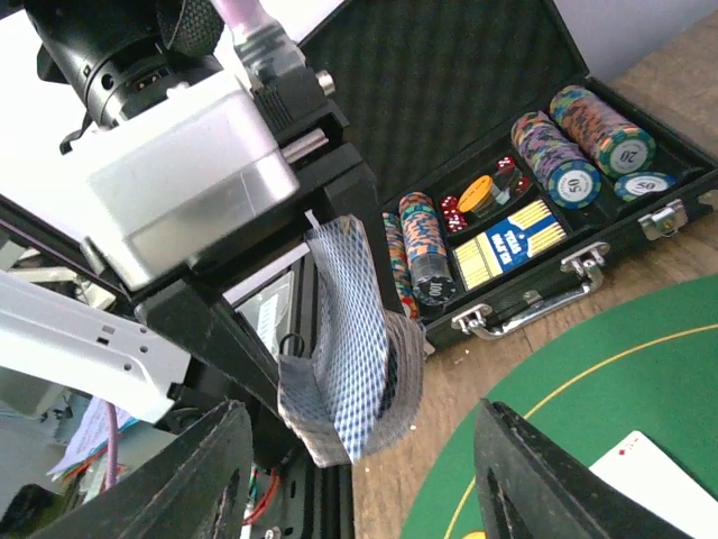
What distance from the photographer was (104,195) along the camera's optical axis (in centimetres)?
8.1

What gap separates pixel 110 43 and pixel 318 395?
145 mm

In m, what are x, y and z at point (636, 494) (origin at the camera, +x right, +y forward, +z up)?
(0.157, 0.243, -0.126)

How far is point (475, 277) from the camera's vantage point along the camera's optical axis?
378 millimetres

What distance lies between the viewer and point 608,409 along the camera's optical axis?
0.278 meters

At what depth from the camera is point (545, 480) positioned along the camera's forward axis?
62 mm

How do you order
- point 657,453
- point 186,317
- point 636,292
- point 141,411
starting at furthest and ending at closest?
point 141,411 → point 636,292 → point 657,453 → point 186,317

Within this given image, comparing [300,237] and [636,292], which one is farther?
[636,292]

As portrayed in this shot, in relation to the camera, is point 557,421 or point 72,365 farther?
point 72,365

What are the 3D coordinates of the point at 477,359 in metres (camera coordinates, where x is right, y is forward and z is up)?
(0.101, 0.368, -0.076)

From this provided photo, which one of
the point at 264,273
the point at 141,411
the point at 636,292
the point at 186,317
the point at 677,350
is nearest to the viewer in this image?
the point at 186,317

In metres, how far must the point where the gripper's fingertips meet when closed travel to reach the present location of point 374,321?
0.033

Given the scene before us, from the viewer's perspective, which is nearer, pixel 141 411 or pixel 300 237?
pixel 300 237

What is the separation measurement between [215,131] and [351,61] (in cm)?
43.1

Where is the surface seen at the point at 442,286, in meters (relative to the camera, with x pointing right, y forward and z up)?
(0.077, 0.394, -0.016)

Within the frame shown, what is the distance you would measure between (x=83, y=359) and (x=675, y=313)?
0.412 meters

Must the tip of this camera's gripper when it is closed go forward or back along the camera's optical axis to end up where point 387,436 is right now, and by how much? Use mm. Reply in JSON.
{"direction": "forward", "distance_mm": 30}

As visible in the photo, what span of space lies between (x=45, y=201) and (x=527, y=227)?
612 mm

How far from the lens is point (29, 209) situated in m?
0.595

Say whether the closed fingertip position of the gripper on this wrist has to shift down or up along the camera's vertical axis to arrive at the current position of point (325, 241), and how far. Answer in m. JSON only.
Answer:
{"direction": "up", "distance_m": 0.043}

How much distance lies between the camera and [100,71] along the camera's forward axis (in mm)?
158

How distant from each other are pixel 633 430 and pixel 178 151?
0.294 m

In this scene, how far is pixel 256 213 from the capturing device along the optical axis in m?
0.092

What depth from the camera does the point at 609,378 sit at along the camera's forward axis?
0.948ft

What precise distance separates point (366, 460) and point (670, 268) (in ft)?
0.923

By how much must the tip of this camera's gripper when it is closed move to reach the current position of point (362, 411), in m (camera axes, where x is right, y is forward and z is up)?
(0.000, 0.017, -0.002)

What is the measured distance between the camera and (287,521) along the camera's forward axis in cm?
38.2
